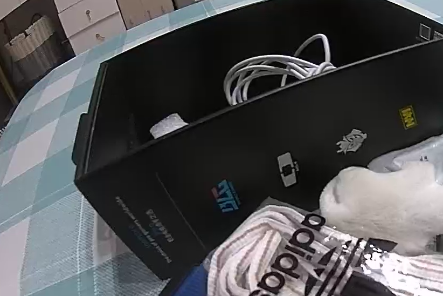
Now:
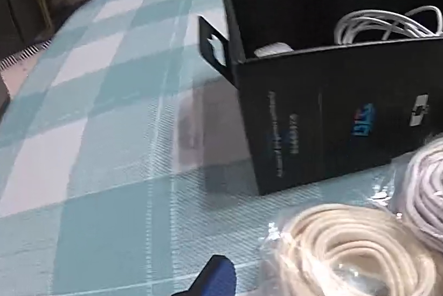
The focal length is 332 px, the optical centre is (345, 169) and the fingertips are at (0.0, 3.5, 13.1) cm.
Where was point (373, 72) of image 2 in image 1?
[221, 147]
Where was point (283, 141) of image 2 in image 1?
[152, 234]
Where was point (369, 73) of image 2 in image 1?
[217, 149]
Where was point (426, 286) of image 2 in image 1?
out of view
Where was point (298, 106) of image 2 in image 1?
[150, 202]
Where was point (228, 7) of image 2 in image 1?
[96, 103]
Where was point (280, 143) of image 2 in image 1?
[151, 236]
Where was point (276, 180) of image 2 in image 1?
[168, 266]
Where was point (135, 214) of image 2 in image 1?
out of view
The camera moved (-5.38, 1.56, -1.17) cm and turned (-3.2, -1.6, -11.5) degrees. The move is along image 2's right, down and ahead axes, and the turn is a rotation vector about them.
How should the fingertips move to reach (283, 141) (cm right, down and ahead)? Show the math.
In image 1: (152, 234)
Lens distortion: too large to triangulate
Depth by eye ~ 13.5 cm
Right of the camera = (x - centre x) * depth / focal length = (283 - 345) * 13.5 / 332 = -2.5 cm
Down from the camera = (y - centre y) * depth / focal length = (141 - 169) * 13.5 / 332 = -1.1 cm
Offset = (right, down, depth) - fingertips = (-2.5, -1.1, 13.5) - (0.0, 3.5, 13.1) = (-2.5, -4.6, 0.4) cm
Between the fingers? no
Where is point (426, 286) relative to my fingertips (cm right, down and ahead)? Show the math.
In image 1: out of view, so can't triangulate
Depth by eye ~ 11.2 cm
Right of the camera ~ 2.9 cm
Down from the camera ~ 4.2 cm
Offset = (right, down, depth) - fingertips = (2.9, 4.2, 11.2) - (0.0, 3.5, 13.1) = (2.9, 0.7, -1.9) cm
Between the fingers? maybe
